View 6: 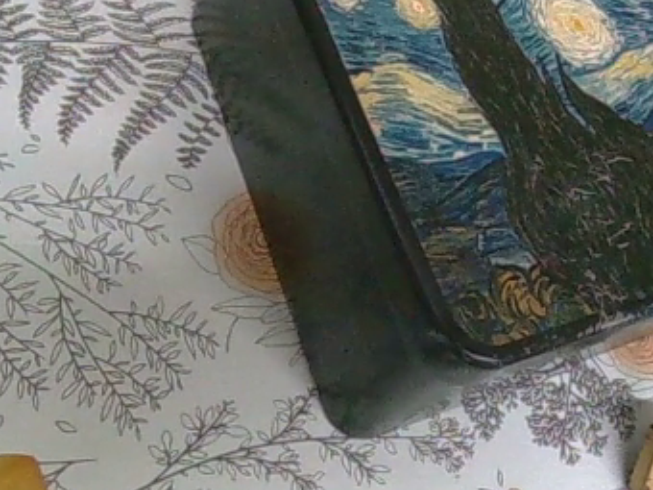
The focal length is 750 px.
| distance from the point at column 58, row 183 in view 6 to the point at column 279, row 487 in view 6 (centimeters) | 12 |
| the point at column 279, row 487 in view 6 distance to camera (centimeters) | 22 |
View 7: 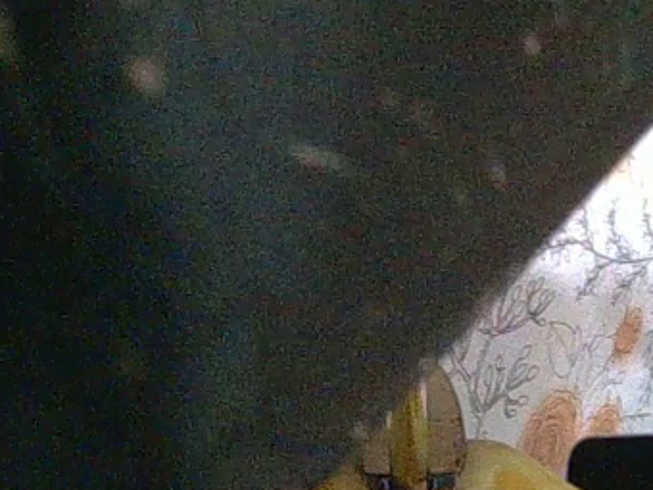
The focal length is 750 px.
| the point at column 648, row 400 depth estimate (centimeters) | 29 |
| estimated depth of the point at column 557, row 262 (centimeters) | 21 |
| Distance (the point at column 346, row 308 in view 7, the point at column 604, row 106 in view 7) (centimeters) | 3 |
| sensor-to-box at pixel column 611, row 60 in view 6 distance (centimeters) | 22 |
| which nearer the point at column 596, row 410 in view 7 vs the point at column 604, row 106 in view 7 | point at column 604, row 106 in view 7 |
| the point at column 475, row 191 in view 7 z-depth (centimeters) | 6 |
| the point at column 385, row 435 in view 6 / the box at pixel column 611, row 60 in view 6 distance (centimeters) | 14 |
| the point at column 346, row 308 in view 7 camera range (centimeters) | 5 |
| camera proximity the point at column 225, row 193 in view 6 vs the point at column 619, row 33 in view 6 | point at column 619, row 33 in view 6 |
